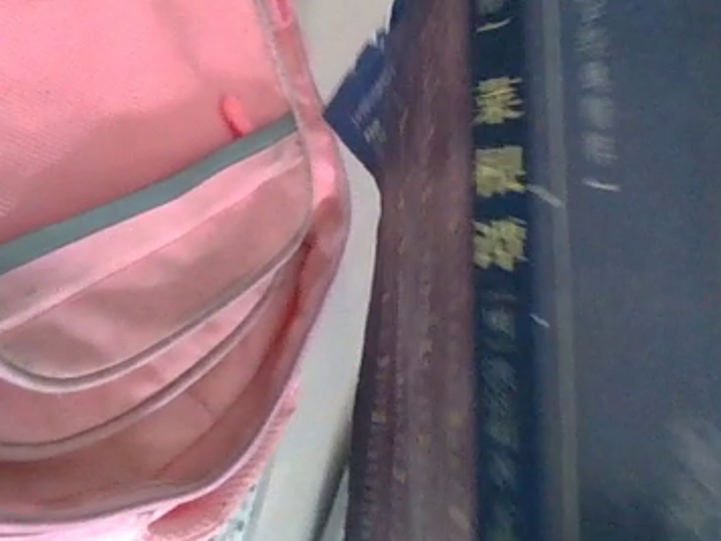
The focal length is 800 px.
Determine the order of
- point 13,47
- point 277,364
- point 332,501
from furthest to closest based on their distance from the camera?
point 332,501
point 277,364
point 13,47

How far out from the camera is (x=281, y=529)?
0.500 metres

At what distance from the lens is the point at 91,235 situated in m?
0.277

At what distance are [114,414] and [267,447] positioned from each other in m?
0.099

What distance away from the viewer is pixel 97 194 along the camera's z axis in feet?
0.940

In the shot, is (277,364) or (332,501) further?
(332,501)

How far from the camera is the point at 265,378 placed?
1.253 feet

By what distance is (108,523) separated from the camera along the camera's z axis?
0.921 feet

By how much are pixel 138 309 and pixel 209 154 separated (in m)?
0.082

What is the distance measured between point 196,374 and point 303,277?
97 millimetres

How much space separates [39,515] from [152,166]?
135 mm

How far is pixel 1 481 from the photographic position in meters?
0.264

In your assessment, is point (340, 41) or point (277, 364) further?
point (340, 41)

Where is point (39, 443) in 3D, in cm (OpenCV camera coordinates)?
(-11.2, 6.0, 27.5)

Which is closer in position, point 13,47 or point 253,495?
point 13,47

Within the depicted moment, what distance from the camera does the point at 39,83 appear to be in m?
0.270

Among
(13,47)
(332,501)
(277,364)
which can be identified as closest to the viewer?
(13,47)

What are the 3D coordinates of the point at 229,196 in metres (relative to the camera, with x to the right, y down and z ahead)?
(-0.057, -0.032, 0.345)

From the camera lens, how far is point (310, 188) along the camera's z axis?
0.403m

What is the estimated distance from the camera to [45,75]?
27.2 centimetres

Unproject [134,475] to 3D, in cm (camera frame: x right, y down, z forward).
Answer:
(-8.9, 8.0, 31.3)

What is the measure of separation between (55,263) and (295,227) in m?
0.147
